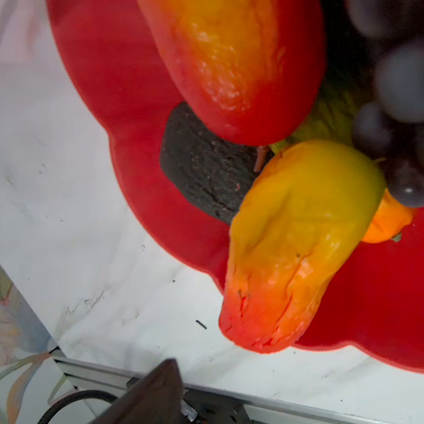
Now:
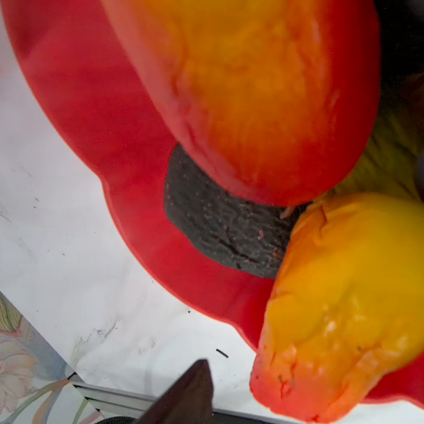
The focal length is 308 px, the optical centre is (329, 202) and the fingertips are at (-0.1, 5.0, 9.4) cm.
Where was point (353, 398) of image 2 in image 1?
[296, 309]
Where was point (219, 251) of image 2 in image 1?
[202, 198]
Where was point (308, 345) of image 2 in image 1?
[259, 249]
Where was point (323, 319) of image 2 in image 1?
[270, 223]
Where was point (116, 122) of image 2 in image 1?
[127, 88]
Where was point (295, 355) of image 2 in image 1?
[250, 264]
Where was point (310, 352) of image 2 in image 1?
[261, 257]
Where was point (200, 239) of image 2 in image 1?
[187, 186]
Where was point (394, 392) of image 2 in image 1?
[343, 338]
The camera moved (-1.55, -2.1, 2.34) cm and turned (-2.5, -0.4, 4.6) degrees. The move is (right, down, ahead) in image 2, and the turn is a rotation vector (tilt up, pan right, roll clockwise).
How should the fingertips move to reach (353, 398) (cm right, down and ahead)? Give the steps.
In image 1: (296, 309)
Lens distortion: small
With the camera's turn undone = (296, 309) rotated by (2.5, 0.4, -4.6) degrees = (307, 296)
Disparity in y = 296 - 398 = -102 px
Pixels from centre = 296 - 202 = 94 px
Depth = (focal length * move down - pixels from centre * move ahead) / disparity = (308 * (-2.1) - 94 * 2.34) / (-102) = (-646.8 - 219.96) / (-102) = -866.76 / (-102) = 8.5 cm
Right of the camera ~ 0.7 cm
Down from the camera ~ 5.1 cm
From the fingertips = (right, down, depth) - fingertips = (0.7, 5.1, 8.5) - (-0.1, 5.0, 9.4) = (0.8, 0.1, -0.9) cm
Between the fingers? yes
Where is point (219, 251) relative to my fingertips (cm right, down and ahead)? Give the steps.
In image 1: (202, 198)
Lens distortion: small
With the camera's turn undone = (202, 198) rotated by (2.5, 0.4, -4.6) degrees = (204, 195)
Disparity in y = 195 - 251 = -56 px
Pixels from centre = 195 - 202 = -7 px
Depth = (focal length * move down - pixels from centre * move ahead) / disparity = (308 * (-2.1) - (-7) * 2.34) / (-56) = (-646.8 - (-16.38)) / (-56) = -630.42 / (-56) = 11.3 cm
Right of the camera = (x - centre x) * depth / focal length = (219 - 329) * 11.3 / 308 = -4.0 cm
Down from the camera = (y - centre y) * depth / focal length = (251 - 202) * 11.3 / 308 = 1.8 cm
From the fingertips = (right, down, depth) - fingertips = (-4.0, 1.8, 11.3) - (-0.1, 5.0, 9.4) = (-3.9, -3.2, 1.9) cm
Between the fingers? no
